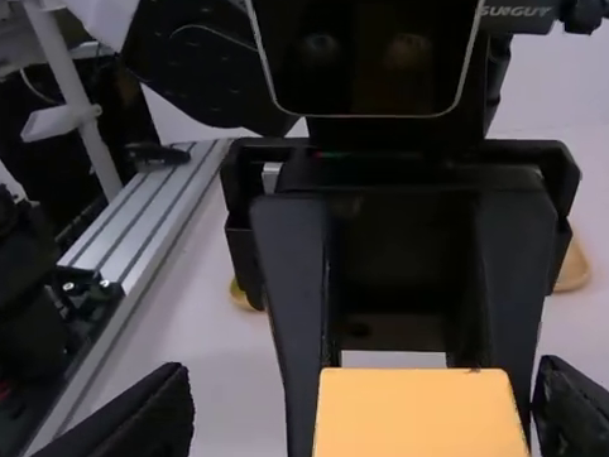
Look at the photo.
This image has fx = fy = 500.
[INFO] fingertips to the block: 1 in
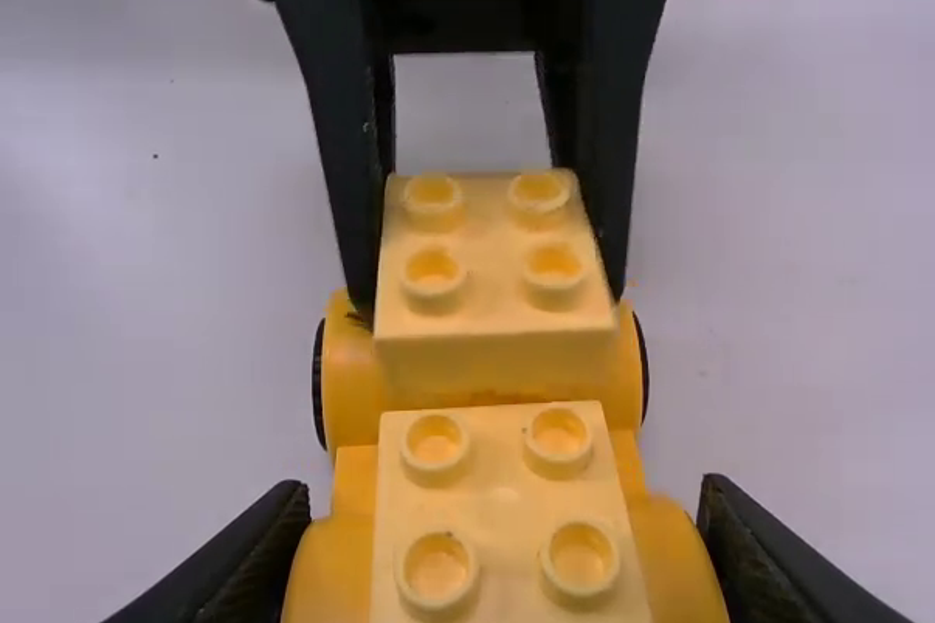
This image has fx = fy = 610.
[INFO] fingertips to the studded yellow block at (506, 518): 1 in
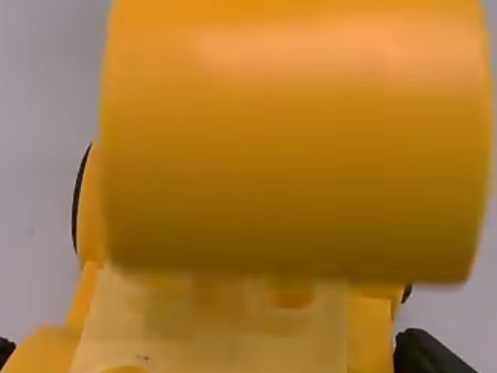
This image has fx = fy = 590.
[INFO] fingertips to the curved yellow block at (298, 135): 2 in
